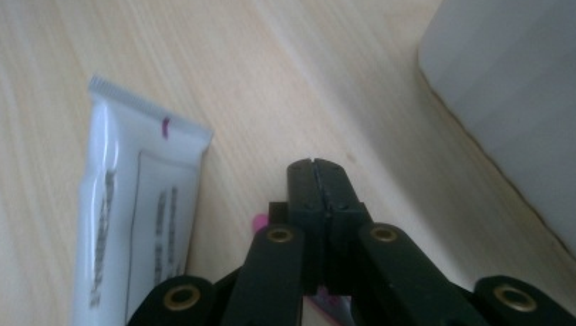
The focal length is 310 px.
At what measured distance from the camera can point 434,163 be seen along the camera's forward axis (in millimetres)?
122

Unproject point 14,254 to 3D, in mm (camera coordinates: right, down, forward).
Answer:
(-96, 32, 106)

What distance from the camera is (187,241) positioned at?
0.322 feet

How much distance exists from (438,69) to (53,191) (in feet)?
0.507

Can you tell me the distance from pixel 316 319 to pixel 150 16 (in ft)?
0.466

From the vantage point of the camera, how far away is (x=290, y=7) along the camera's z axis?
0.472 feet

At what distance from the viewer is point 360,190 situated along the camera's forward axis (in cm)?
11.8

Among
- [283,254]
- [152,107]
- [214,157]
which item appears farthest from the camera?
[214,157]

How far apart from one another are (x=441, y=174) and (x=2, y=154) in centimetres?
17.1

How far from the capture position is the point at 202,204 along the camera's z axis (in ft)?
0.374

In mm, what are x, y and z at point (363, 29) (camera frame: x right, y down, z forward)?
(34, -61, 141)

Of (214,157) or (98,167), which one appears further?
(214,157)

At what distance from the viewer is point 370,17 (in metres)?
0.144

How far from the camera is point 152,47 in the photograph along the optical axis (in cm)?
13.5

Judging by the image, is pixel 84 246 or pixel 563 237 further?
pixel 563 237

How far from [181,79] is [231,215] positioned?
0.062 meters

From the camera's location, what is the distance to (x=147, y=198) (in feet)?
0.276

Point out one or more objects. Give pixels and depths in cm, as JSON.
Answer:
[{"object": "tube", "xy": [135, 207], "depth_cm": 8.1}, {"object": "container", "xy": [516, 100], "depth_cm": 9.8}]
